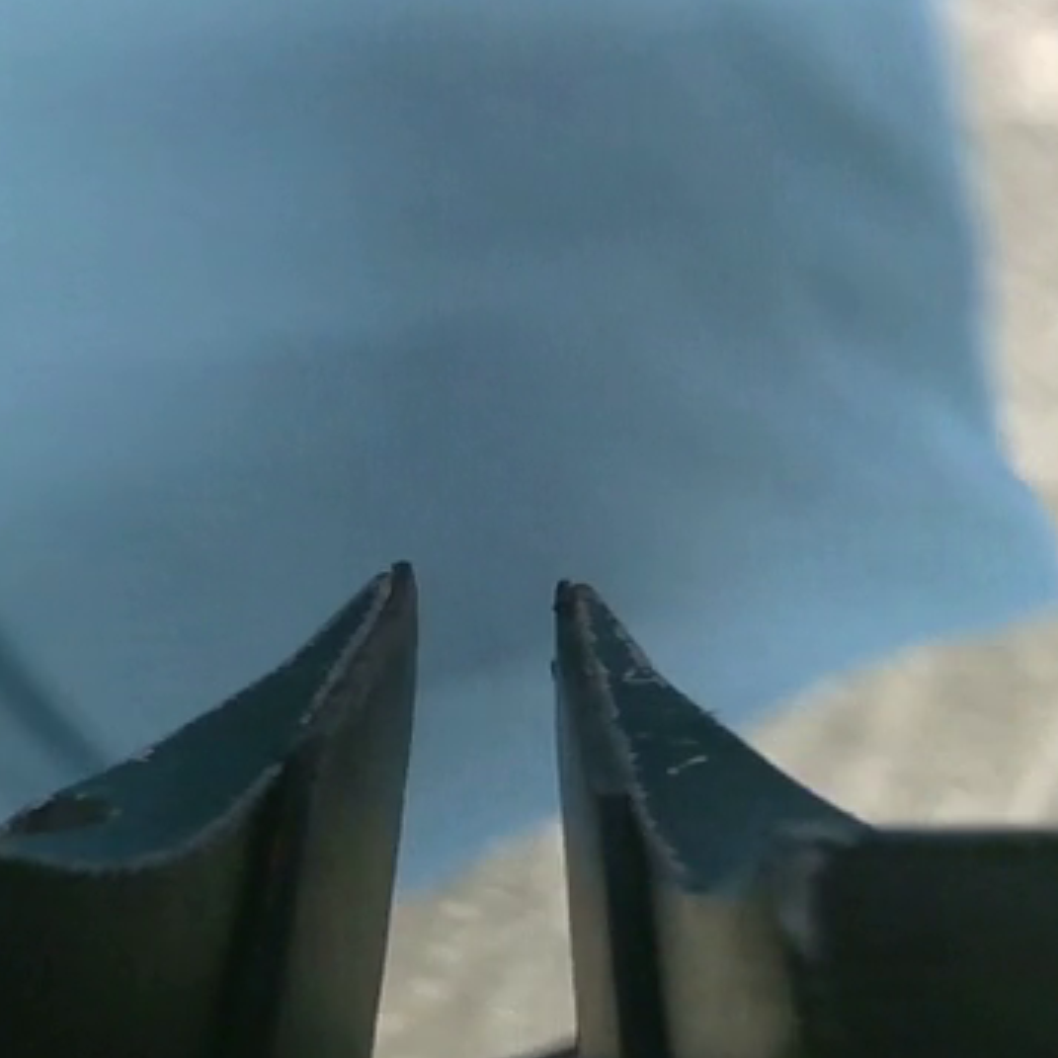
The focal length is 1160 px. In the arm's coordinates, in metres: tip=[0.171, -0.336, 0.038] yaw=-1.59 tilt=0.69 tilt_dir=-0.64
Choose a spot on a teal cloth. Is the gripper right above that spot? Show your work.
Teal cloth: at (268, 176)
Where the gripper would land: (412, 528)
Error right in the picture: about -0.018 m
Error up in the picture: about 0.052 m
Picture right, in the arm's axes = (cos(yaw), sin(yaw)) = (cos(-1.59), sin(-1.59)) = (-0.019, -1.000)
Picture up, in the arm's axes = (-sin(yaw), cos(yaw)) = (1.000, -0.019)
Move = error right * picture right + error up * picture up = -0.018 * (-0.019, -1.000) + 0.052 * (1.000, -0.019) = (0.052, 0.017) m
Goal = tip + move = (0.171, -0.336) + (0.052, 0.017) = (0.223, -0.319) m
Distance to move = sqrt(0.052^2 + 0.017^2) = 0.055 m
Lined up (within 0.02 m)? 0.055 >= 0.02, so no
